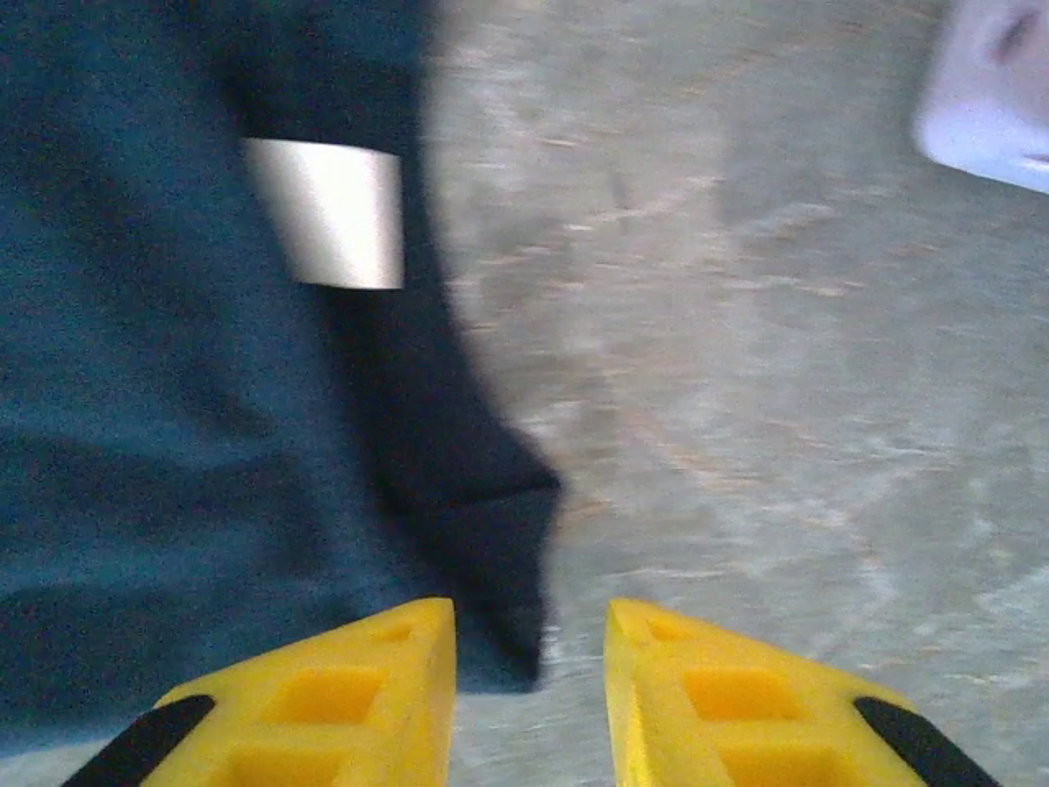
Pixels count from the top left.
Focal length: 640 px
What gripper opening do I need for the white label? Report lengths in m. Digits only.
0.025
